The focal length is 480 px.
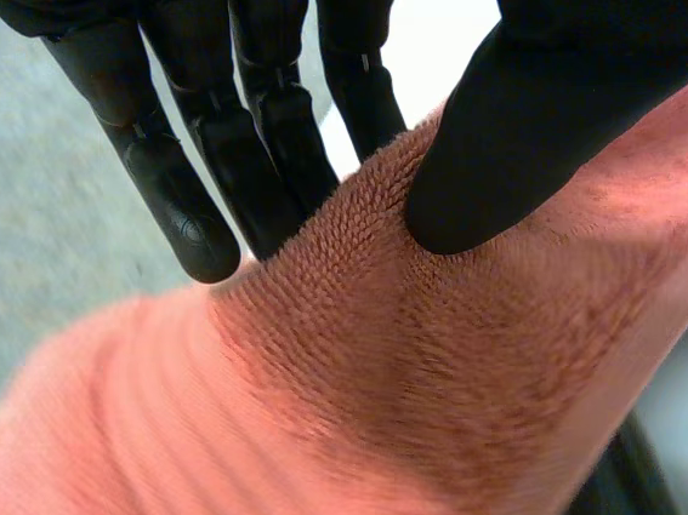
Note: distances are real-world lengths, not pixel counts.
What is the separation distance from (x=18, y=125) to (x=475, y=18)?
1.538ft

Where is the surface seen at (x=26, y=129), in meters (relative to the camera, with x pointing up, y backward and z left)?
(0.136, -0.498, 0.336)

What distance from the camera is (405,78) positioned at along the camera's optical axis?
49.8 cm

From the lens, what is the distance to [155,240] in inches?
22.15

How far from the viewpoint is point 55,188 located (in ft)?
1.674

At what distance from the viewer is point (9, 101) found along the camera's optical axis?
0.492 m

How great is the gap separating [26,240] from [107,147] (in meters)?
0.134

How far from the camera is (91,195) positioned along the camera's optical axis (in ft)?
1.733

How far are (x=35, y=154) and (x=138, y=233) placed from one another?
0.131 meters

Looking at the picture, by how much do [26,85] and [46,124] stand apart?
43mm

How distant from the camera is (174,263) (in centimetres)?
57.2

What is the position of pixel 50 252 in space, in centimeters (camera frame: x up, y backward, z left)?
(0.5, -50.4, 31.6)

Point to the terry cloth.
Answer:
(433, 389)

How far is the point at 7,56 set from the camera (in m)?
0.494

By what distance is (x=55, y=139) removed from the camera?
51.3cm
